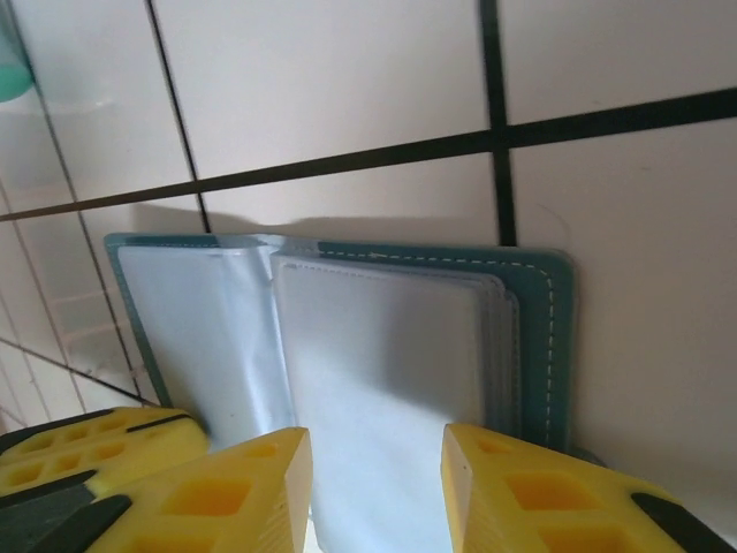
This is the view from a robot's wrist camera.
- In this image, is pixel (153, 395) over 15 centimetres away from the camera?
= yes
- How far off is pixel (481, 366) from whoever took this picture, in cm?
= 8.8
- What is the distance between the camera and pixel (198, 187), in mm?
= 143
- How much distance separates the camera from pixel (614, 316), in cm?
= 8.0
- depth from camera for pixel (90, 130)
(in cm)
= 17.5
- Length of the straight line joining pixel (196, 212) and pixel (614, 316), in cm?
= 12.4
